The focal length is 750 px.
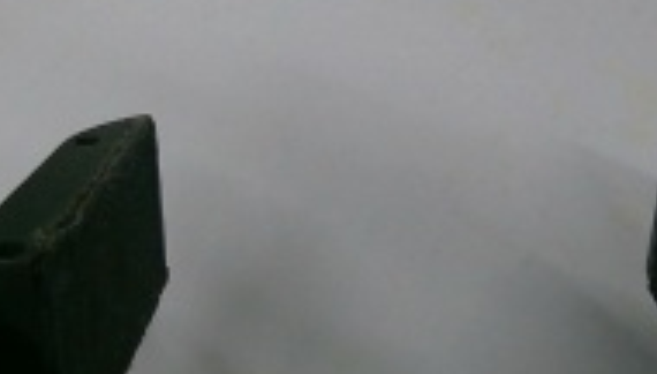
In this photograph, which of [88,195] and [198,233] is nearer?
[88,195]

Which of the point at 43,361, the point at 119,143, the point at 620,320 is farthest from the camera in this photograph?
the point at 620,320

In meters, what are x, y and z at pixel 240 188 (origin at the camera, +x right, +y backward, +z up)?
(-0.015, -0.130, 0.000)

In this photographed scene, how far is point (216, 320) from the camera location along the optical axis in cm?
11.8

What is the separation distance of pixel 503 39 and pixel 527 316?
0.182 ft

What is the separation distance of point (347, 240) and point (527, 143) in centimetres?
3.6

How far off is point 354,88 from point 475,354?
0.053 meters

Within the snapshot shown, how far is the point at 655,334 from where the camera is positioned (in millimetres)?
112

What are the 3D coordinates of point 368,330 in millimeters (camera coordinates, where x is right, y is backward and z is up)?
(6, -116, -22)

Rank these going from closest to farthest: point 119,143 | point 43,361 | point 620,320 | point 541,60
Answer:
point 43,361 < point 119,143 < point 620,320 < point 541,60

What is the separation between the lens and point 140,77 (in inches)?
5.65

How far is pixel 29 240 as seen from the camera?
0.067 metres

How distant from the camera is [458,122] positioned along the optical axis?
0.438 feet

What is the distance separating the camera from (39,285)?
65 mm

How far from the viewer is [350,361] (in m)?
0.114

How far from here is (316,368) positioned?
0.372 ft

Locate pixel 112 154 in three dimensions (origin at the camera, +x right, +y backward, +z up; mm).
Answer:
(-24, -85, 4)

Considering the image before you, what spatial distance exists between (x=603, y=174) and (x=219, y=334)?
6.9cm

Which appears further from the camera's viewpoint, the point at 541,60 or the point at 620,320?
the point at 541,60

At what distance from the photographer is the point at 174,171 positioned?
0.132 m

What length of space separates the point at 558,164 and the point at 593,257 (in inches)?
0.70
